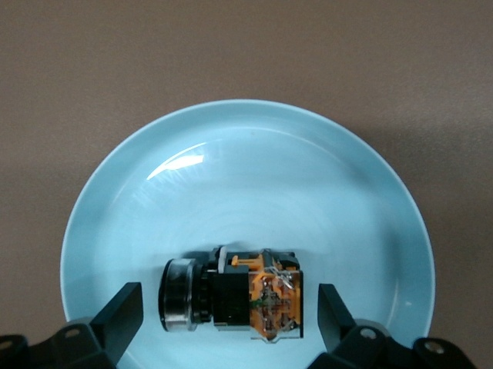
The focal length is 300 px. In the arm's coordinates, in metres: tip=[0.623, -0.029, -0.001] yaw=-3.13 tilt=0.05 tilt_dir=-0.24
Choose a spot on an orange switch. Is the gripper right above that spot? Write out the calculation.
Orange switch: pixel (250, 300)
Spot straight below the gripper: (230, 300)
Gap right in the image ~ 0.012 m
Gap up in the image ~ 0.013 m
Image right, in the arm's axes = (cos(yaw), sin(yaw)) = (cos(-3.13), sin(-3.13)) = (-1.000, -0.012)
Image up, in the arm's axes = (-sin(yaw), cos(yaw)) = (0.012, -1.000)
Move = gap right * image right + gap up * image up = 0.012 * (-1.000, -0.012) + 0.013 * (0.012, -1.000) = (-0.012, -0.013) m
Target = tip + move = (0.623, -0.029) + (-0.012, -0.013) = (0.611, -0.042) m
Length of the move = sqrt((-0.012)**2 + (-0.013)**2) = 0.018 m
Lined up (within 0.02 m)? 0.018 < 0.02, so yes
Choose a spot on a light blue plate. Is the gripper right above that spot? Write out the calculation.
Light blue plate: pixel (246, 161)
Spot straight below the gripper: (230, 300)
Gap right in the image ~ 0.011 m
Gap up in the image ~ 0.076 m
Image right, in the arm's axes = (cos(yaw), sin(yaw)) = (cos(-3.13), sin(-3.13)) = (-1.000, -0.012)
Image up, in the arm's axes = (-sin(yaw), cos(yaw)) = (0.012, -1.000)
Move = gap right * image right + gap up * image up = 0.011 * (-1.000, -0.012) + 0.076 * (0.012, -1.000) = (-0.010, -0.076) m
Target = tip + move = (0.623, -0.029) + (-0.010, -0.076) = (0.613, -0.105) m
Length of the move = sqrt((-0.010)**2 + (-0.076)**2) = 0.077 m
Lined up (within 0.02 m)? 0.077 >= 0.02, so no
